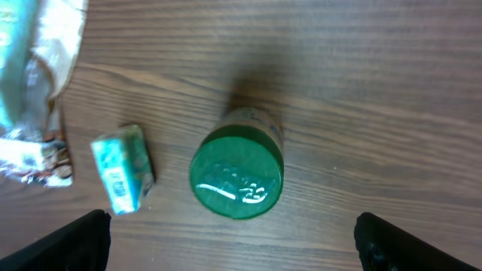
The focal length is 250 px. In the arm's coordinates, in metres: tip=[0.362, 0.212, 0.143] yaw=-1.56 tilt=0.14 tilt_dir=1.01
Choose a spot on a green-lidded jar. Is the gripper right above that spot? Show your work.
Green-lidded jar: at (236, 165)
Where the gripper would land: (251, 154)
Gap right in the picture ≈ -0.010 m
Gap up in the picture ≈ -0.009 m
Picture right, in the arm's axes = (cos(yaw), sin(yaw)) = (cos(-1.56), sin(-1.56)) = (0.011, -1.000)
Picture up, in the arm's axes = (-sin(yaw), cos(yaw)) = (1.000, 0.011)
Move = gap right · picture right + gap up · picture up = -0.010 · (0.011, -1.000) + (-0.009) · (1.000, 0.011) = (-0.009, 0.010) m
Goal = tip + move = (0.362, 0.212) + (-0.009, 0.010) = (0.353, 0.222) m
Length of the move = √((-0.009)² + 0.010²) = 0.013 m
Lined up (within 0.02 m)? 0.013 < 0.02, so yes
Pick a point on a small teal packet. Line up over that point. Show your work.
Small teal packet: at (119, 150)
Where the gripper would land: (251, 154)
Gap right in the picture ≈ -0.121 m
Gap up in the picture ≈ -0.024 m
Picture right, in the arm's axes = (cos(yaw), sin(yaw)) = (cos(-1.56), sin(-1.56)) = (0.011, -1.000)
Picture up, in the arm's axes = (-sin(yaw), cos(yaw)) = (1.000, 0.011)
Move = gap right · picture right + gap up · picture up = -0.121 · (0.011, -1.000) + (-0.024) · (1.000, 0.011) = (-0.025, 0.121) m
Goal = tip + move = (0.362, 0.212) + (-0.025, 0.121) = (0.337, 0.333) m
Length of the move = √((-0.025)² + 0.121²) = 0.124 m
Lined up to begin with (within 0.02 m)? 0.124 ≥ 0.02, so no
